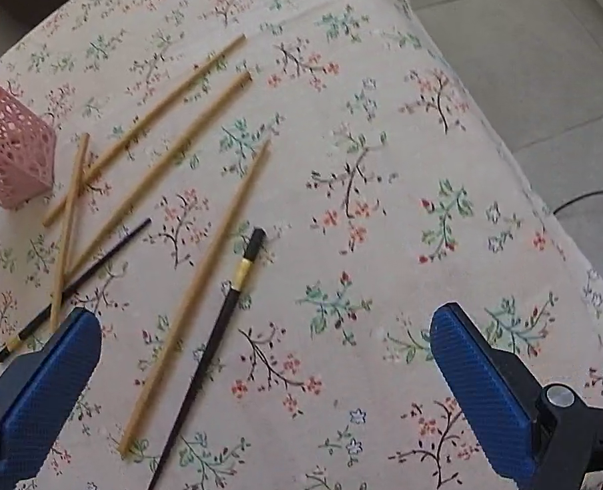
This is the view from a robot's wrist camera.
distance from the surface at [183, 171] to the surface at [120, 110] is roughly 10.3cm
In this photo, of the surface at [19, 211] and the surface at [14, 69], the one closer to the camera is the surface at [19, 211].
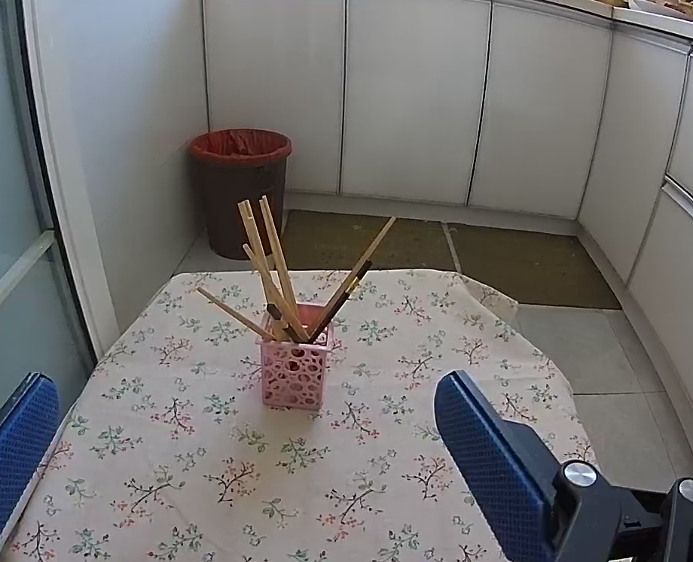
distance from the floral tablecloth seen at [250, 511] to the pink perforated holder seen at [297, 369] is roughly 15.7cm
In this photo, of the surface at [112, 214] and the pink perforated holder seen at [297, 369], the one closer to the camera is the pink perforated holder seen at [297, 369].
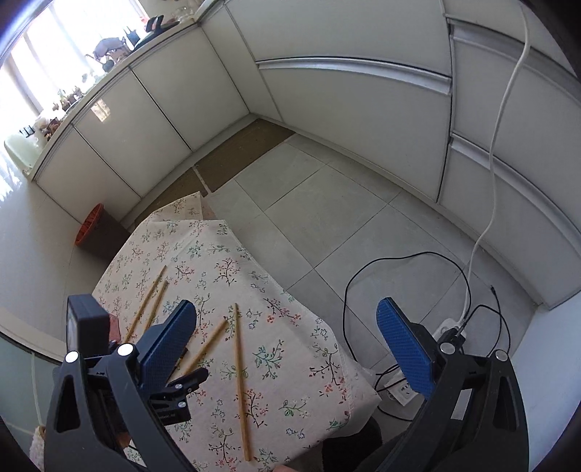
distance from the long chopstick seen at [240, 381] to the surface at [317, 395] is roughly 10.4cm
In this photo, of the surface at [317, 395] and the surface at [314, 104], the one closer to the camera is the surface at [317, 395].
